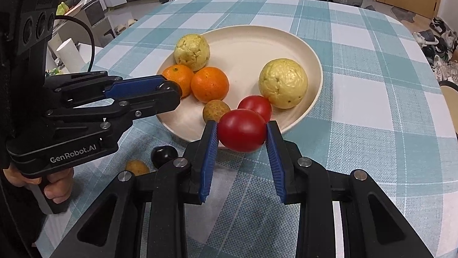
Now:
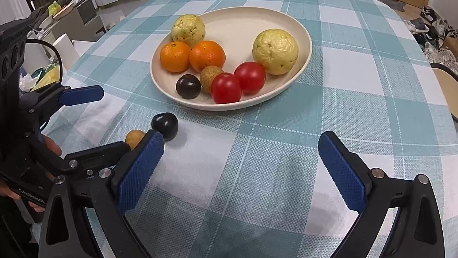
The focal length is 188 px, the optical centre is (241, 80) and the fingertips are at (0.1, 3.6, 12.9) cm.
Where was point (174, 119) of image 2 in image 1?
[174, 152]
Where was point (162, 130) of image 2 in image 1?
[162, 161]
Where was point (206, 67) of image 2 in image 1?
[209, 102]
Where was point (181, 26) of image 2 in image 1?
[184, 48]
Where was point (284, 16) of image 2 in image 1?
[293, 38]
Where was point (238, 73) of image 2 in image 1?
[242, 109]
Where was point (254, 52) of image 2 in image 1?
[261, 85]
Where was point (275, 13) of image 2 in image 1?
[284, 34]
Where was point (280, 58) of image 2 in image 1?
[288, 94]
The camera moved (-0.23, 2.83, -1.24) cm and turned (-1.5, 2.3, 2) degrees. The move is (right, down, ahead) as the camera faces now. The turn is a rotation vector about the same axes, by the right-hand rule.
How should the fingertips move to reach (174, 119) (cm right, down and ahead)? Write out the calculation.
Match in image 1: (174, 152)
Lens distortion: too large to triangulate
Estimated depth ≈ 16.9 cm
Right of the camera ≈ -6.4 cm
Down from the camera ≈ 3.7 cm
Offset = (right, down, depth) - fingertips = (-6.4, 3.7, 16.9) - (0.1, 3.6, 12.9) = (-6.5, 0.1, 4.0) cm
Between the fingers? no
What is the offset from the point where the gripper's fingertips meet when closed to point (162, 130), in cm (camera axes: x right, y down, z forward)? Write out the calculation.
Match in image 1: (162, 161)
Lens distortion: too large to triangulate
Estimated depth ≈ 16.0 cm
Right of the camera ≈ -7.3 cm
Down from the camera ≈ 4.6 cm
Offset = (right, down, depth) - fingertips = (-7.3, 4.6, 16.0) - (0.1, 3.6, 12.9) = (-7.4, 1.0, 3.1) cm
Between the fingers? no
